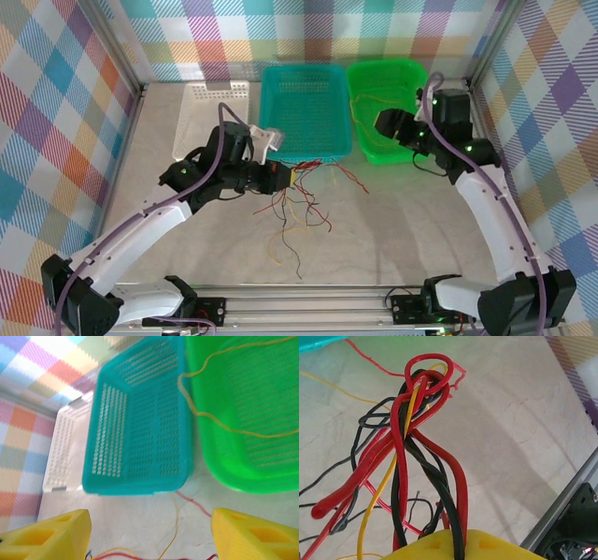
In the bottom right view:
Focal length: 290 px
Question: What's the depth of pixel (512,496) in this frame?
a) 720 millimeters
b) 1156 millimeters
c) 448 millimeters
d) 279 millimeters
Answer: c

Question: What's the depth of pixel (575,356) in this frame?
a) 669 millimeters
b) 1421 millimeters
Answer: a

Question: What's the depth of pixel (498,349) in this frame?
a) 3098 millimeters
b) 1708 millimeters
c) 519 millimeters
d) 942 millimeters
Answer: c

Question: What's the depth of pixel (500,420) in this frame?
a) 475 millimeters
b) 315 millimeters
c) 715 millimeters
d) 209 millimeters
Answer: a

